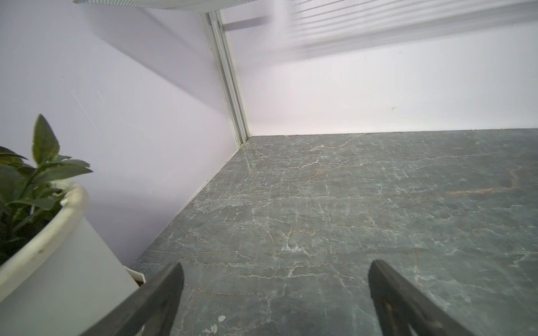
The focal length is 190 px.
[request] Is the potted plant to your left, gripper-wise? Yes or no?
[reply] Yes
